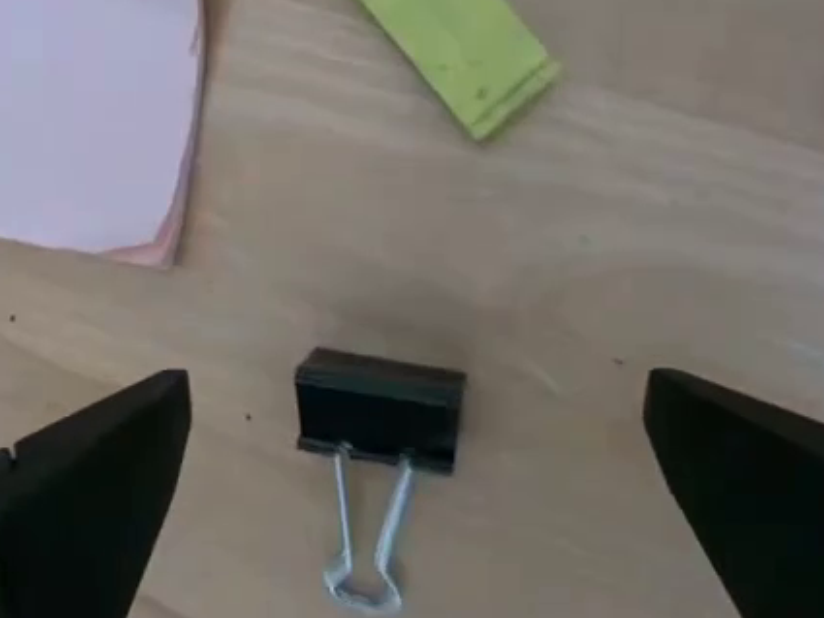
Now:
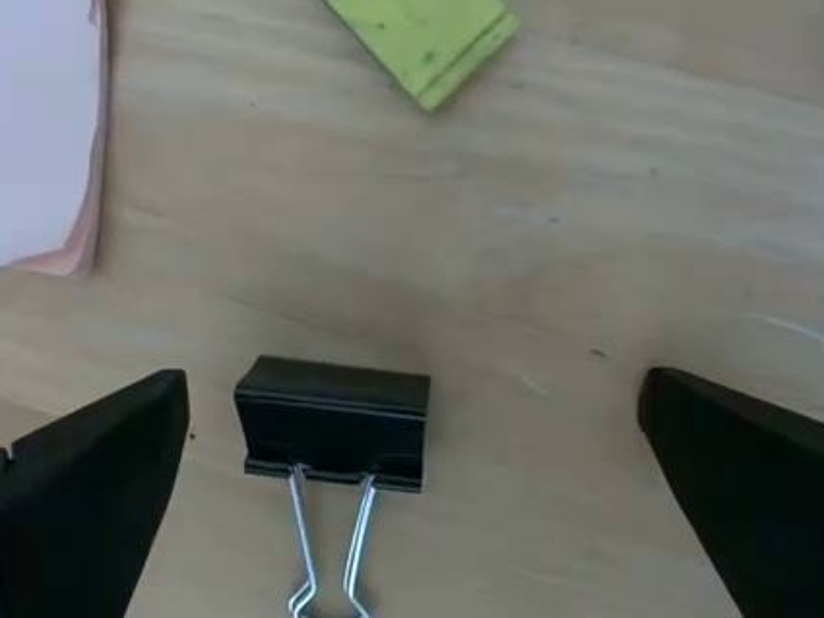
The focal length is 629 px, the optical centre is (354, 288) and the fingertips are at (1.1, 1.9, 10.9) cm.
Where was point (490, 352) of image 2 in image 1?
[521, 355]
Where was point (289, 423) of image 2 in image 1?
[340, 406]
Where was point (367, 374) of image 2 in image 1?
[410, 368]
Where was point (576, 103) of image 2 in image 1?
[610, 140]
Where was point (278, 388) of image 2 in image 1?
[331, 375]
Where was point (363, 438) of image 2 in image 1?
[404, 423]
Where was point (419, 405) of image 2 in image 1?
[455, 397]
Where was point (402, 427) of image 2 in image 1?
[440, 415]
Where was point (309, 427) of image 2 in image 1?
[357, 410]
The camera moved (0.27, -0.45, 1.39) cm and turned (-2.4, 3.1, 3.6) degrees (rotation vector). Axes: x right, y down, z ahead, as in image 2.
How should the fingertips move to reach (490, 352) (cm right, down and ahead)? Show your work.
Match in image 1: (521, 355)
Lens distortion: small
Without the rotation = (521, 355) rotated by (2.4, -3.1, -3.6) degrees = (488, 318)
Shift in y = 318 − 352 = -34 px
Pixels from centre = 318 − 288 = 30 px
Depth = (focal length × move down − pixels from centre × move ahead) / shift = (629 × (-0.45) − 30 × 1.39) / (-34) = (-283.05 − 41.7) / (-34) = -324.75 / (-34) = 9.6 cm
Right of the camera = (x − centre x) × depth / focal length = (490 − 354) × 9.6 / 629 = 2.1 cm
Down from the camera = (y − centre y) × depth / focal length = (352 − 288) × 9.6 / 629 = 1.0 cm
From the fingertips = (right, down, depth) − fingertips = (2.1, 1.0, 9.6) − (1.1, 1.9, 10.9) = (1.0, -0.9, -1.3) cm
Would the fingertips close on that exact spot? maybe
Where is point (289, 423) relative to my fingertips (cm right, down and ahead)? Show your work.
Match in image 1: (340, 406)
Lens distortion: small
Without the rotation = (340, 406) rotated by (2.4, -3.1, -3.6) degrees = (313, 381)
Shift in y = 381 − 423 = -42 px
Pixels from centre = 381 − 288 = 93 px
Depth = (focal length × move down − pixels from centre × move ahead) / shift = (629 × (-0.45) − 93 × 1.39) / (-42) = (-283.05 − 129.27) / (-42) = -412.32 / (-42) = 9.8 cm
Right of the camera = (x − centre x) × depth / focal length = (289 − 354) × 9.8 / 629 = -1.0 cm
Down from the camera = (y − centre y) × depth / focal length = (423 − 288) × 9.8 / 629 = 2.1 cm
From the fingertips = (right, down, depth) − fingertips = (-1.0, 2.1, 9.8) − (1.1, 1.9, 10.9) = (-2.1, 0.2, -1.1) cm
Would the fingertips close on that exact spot? maybe
